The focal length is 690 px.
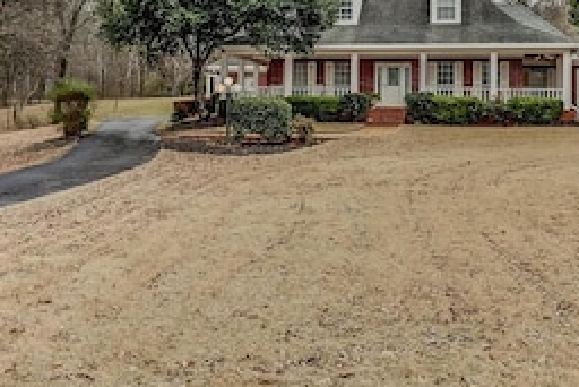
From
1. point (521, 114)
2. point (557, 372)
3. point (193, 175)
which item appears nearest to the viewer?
point (557, 372)

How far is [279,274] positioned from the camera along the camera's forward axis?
6.94 metres

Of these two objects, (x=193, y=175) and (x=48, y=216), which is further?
(x=193, y=175)

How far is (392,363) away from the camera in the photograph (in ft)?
15.8

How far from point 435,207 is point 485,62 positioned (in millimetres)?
18107

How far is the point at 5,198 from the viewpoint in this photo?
1252 centimetres

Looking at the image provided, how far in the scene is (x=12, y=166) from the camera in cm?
1775

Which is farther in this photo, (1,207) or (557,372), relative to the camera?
(1,207)

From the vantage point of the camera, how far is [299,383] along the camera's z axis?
4516 millimetres

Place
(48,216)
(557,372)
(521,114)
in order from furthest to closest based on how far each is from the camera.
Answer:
1. (521,114)
2. (48,216)
3. (557,372)

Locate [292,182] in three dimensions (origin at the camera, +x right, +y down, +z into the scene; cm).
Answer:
(8, -26, 1313)

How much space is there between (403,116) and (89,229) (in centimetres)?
1674

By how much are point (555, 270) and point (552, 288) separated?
0.61 meters

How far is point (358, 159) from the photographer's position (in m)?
16.2

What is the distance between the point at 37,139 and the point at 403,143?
14.1m

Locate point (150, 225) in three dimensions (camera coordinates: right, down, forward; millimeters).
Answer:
(-1851, 382, 9505)

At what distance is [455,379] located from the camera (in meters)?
4.53

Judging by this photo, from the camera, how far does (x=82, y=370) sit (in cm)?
477

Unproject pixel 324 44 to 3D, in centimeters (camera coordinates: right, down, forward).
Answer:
(137, -578, 2590)

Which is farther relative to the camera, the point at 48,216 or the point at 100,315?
the point at 48,216

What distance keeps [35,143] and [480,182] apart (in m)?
16.5

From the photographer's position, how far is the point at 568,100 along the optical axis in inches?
981

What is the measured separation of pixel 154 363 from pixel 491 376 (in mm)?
2221
